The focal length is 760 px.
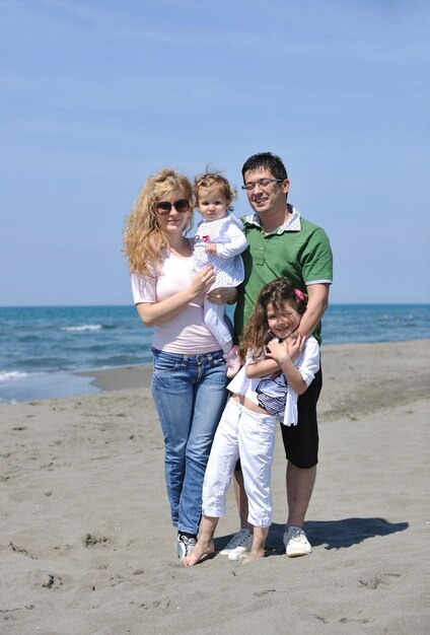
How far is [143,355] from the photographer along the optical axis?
2286cm

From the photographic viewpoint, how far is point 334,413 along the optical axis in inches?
415

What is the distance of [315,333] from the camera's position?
14.2ft

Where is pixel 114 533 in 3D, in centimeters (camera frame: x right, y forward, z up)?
(-69, 520, -147)

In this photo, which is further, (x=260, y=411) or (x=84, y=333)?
(x=84, y=333)

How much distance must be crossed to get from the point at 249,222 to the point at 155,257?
582mm

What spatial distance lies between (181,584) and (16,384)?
39.5 feet

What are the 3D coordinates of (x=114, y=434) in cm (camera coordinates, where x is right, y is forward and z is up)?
(-122, 925, -142)

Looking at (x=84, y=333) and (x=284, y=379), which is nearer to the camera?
(x=284, y=379)

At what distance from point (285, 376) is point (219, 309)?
1.73 feet

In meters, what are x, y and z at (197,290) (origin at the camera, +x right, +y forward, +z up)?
(-0.10, 4.14, 0.15)

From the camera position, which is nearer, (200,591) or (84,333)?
(200,591)

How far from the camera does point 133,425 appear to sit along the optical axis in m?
9.91

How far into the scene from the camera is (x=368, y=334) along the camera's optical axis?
38.0 meters

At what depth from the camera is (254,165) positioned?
4262mm

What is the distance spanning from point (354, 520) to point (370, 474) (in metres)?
1.45

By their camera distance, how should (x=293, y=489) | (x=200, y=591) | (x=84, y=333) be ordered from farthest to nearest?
1. (x=84, y=333)
2. (x=293, y=489)
3. (x=200, y=591)

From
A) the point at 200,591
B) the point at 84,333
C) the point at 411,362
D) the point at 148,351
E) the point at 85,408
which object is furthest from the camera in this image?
the point at 84,333

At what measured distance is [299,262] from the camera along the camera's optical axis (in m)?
4.16

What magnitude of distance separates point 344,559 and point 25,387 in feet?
37.8

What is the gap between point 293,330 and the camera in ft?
13.5

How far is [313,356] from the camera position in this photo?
4109 mm

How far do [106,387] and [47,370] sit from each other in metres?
4.34
